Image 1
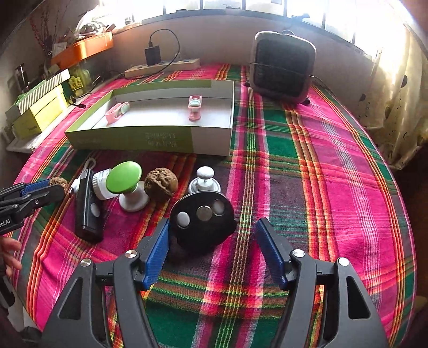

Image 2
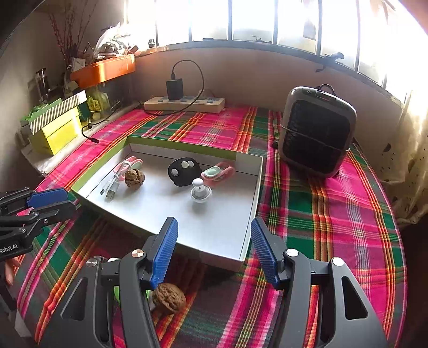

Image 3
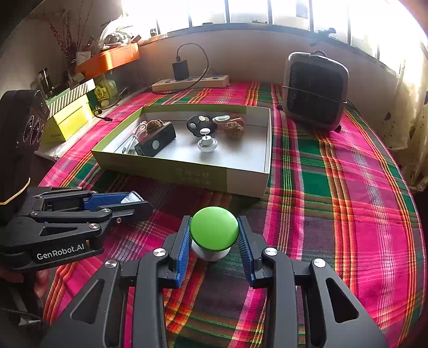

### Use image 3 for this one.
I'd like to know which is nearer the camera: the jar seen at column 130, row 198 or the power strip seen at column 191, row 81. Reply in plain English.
Of the jar seen at column 130, row 198 and the power strip seen at column 191, row 81, the camera is closer to the jar.

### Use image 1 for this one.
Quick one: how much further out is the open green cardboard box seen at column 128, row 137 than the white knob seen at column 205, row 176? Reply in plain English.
The range offset of the open green cardboard box seen at column 128, row 137 beyond the white knob seen at column 205, row 176 is 4.4 cm.

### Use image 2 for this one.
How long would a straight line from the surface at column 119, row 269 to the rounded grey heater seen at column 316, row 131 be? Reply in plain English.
The distance separating the surface at column 119, row 269 and the rounded grey heater seen at column 316, row 131 is roughly 26.4 cm.

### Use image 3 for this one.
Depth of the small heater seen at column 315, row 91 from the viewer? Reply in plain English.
The distance between the lens and the small heater seen at column 315, row 91 is 20.3 cm.

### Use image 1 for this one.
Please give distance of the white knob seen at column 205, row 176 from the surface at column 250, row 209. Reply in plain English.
Going straight from the white knob seen at column 205, row 176 to the surface at column 250, row 209 covers 4.9 cm.

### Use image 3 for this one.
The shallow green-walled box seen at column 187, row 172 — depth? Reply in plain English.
Relative to the camera, the shallow green-walled box seen at column 187, row 172 sits at a depth of 16.4 cm.

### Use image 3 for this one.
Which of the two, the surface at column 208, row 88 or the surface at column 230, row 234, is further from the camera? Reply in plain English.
Between the surface at column 208, row 88 and the surface at column 230, row 234, the object deeper in the scene is the surface at column 208, row 88.

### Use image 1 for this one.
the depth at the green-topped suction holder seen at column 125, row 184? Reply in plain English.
Looking through the camera, the green-topped suction holder seen at column 125, row 184 is about 11.4 cm away.

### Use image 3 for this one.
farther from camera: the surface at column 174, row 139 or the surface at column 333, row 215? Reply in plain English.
Comparing the surface at column 174, row 139 with the surface at column 333, row 215, the object at greater depth is the surface at column 174, row 139.

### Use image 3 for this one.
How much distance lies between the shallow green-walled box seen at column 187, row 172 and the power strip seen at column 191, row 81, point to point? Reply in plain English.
The power strip seen at column 191, row 81 lies at a distance from the shallow green-walled box seen at column 187, row 172 of about 40.6 cm.

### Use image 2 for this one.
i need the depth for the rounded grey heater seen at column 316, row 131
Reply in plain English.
The rounded grey heater seen at column 316, row 131 lies at roughly 19.8 cm from the camera.

